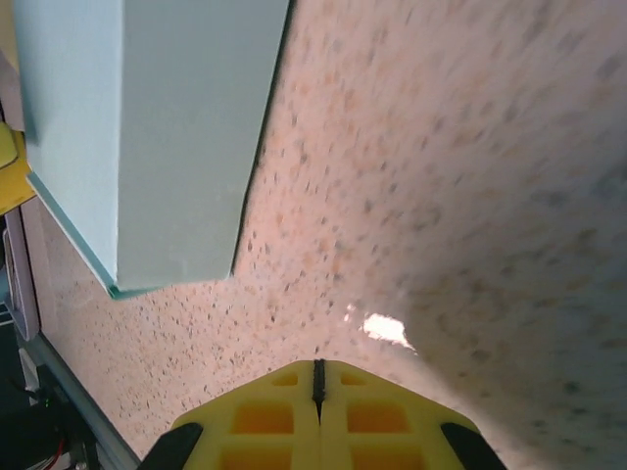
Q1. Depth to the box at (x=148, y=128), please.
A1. Estimated at 10.3 centimetres.

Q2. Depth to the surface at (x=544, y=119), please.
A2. Estimated at 7.0 centimetres.

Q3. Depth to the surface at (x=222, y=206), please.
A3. Estimated at 13.1 centimetres.

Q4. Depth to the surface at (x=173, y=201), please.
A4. Estimated at 11.9 centimetres.

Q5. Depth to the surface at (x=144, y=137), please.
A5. Estimated at 10.4 centimetres.

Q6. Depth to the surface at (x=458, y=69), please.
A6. Estimated at 7.9 centimetres.

